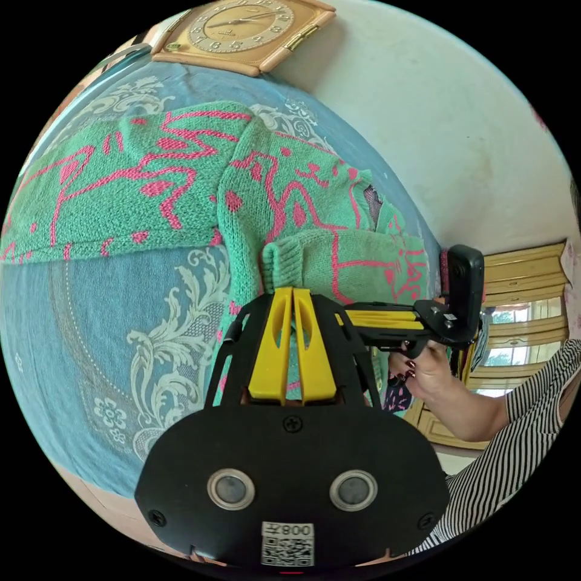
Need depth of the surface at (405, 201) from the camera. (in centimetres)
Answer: about 61 cm
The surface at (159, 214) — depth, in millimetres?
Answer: about 116 mm
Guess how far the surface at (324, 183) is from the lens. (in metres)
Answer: about 0.25 m
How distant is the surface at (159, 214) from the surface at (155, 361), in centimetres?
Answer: about 14 cm
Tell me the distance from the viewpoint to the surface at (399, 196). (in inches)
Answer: about 22 in
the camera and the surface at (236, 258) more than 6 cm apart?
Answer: yep
